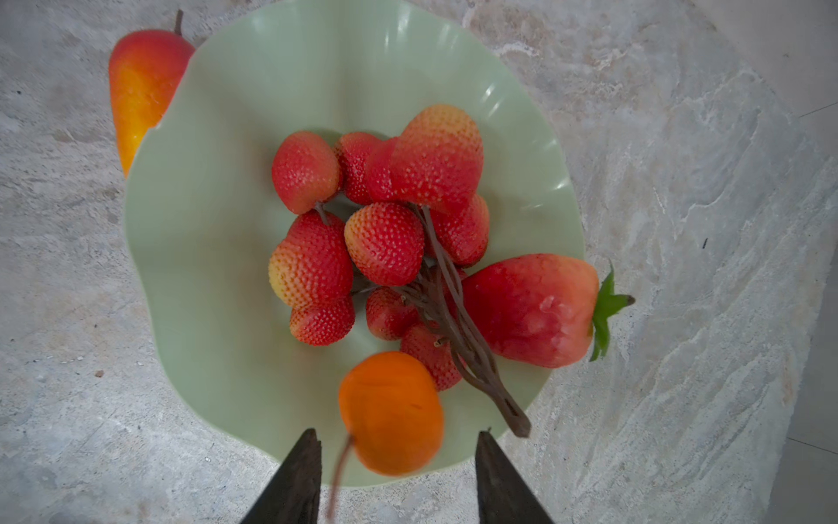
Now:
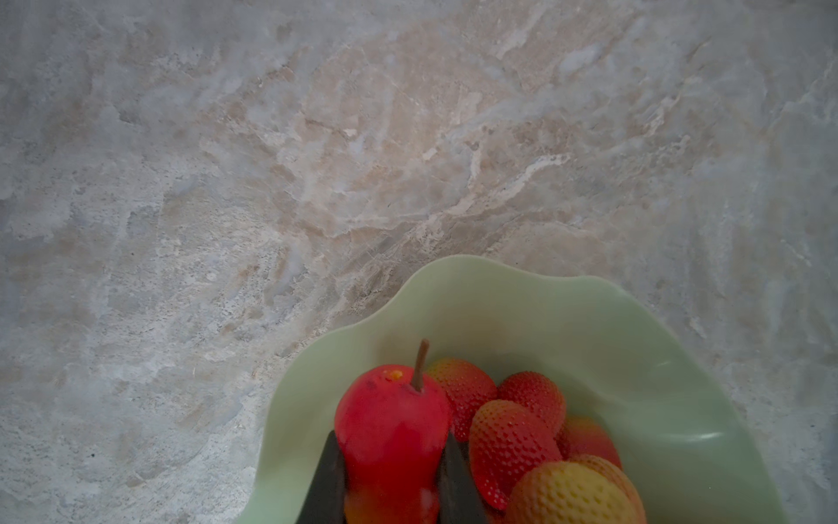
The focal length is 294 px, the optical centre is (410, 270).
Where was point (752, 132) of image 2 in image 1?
[661, 105]
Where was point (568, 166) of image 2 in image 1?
[535, 60]
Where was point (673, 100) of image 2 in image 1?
[621, 53]
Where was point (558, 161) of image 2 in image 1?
[529, 52]
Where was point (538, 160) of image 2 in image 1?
[515, 43]
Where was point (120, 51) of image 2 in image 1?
out of view
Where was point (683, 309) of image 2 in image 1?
[579, 204]
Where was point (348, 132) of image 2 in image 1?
out of view
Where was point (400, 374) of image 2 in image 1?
moved
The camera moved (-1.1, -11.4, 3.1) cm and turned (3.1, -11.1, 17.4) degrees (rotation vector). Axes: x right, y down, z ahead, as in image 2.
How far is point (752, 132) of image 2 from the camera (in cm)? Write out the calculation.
Match in image 1: (661, 105)
Lens distortion: small, but non-square pixels can throw off triangulation
Estimated depth ≈ 21.4 cm
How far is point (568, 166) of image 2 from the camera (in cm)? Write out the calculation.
Match in image 1: (535, 60)
Lens distortion: small, but non-square pixels can throw off triangulation
Estimated depth ≈ 20.2 cm
